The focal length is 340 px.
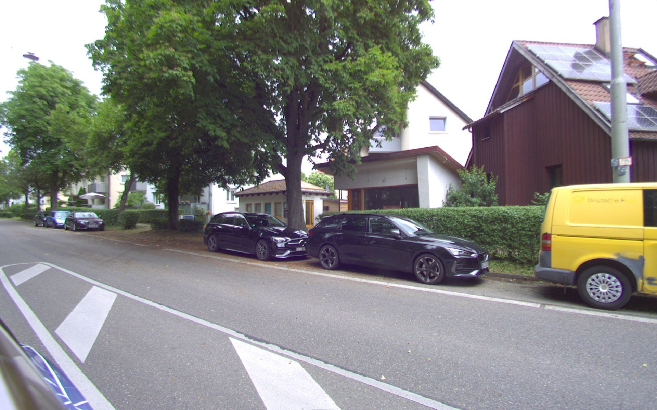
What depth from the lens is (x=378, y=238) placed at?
26.0 feet

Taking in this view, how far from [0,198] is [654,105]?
94.6m

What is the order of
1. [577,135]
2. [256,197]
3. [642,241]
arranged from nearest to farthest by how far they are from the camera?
[642,241] < [577,135] < [256,197]

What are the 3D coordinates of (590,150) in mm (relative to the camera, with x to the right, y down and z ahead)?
(9594, -1864, 12271)

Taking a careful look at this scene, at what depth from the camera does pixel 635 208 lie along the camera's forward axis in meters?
5.14

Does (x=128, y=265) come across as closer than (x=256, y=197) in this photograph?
Yes

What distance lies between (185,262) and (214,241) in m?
2.21

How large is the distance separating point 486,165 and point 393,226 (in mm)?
9610

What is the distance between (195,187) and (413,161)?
43.9ft

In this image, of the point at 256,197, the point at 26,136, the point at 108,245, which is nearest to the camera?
the point at 108,245

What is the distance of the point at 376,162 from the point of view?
16.8 m

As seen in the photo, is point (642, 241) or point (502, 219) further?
point (502, 219)

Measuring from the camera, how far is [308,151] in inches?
498

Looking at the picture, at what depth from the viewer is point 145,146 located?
16742mm

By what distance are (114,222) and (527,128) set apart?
28.1 m

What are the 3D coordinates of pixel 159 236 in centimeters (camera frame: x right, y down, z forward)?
(-942, 182, 1960)

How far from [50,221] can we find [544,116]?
115 ft

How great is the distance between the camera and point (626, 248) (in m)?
5.10

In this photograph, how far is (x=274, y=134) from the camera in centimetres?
1307

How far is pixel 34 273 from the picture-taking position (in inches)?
314

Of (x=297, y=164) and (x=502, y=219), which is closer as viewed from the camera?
(x=502, y=219)

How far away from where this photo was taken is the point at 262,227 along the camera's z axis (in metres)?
12.3

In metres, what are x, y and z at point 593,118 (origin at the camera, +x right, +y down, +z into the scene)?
(9.60, -2.94, 12.13)
